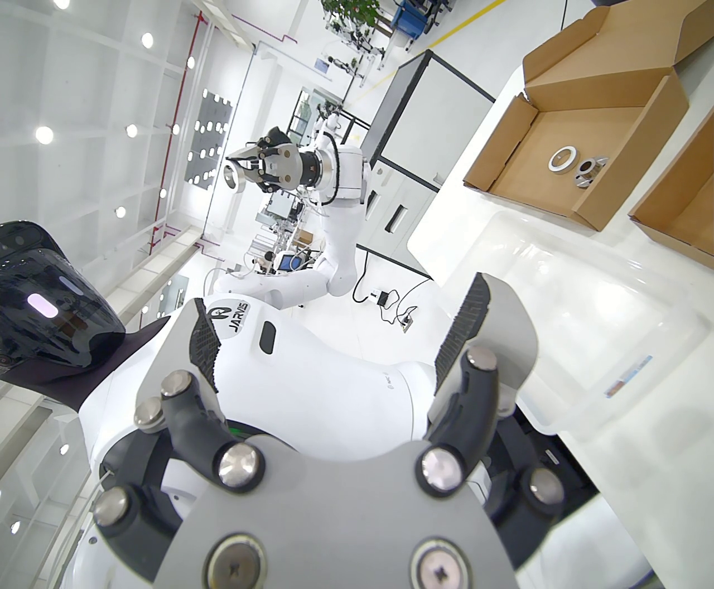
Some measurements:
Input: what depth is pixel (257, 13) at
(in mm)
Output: 4642
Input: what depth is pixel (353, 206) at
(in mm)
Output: 561
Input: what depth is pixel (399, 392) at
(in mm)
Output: 462
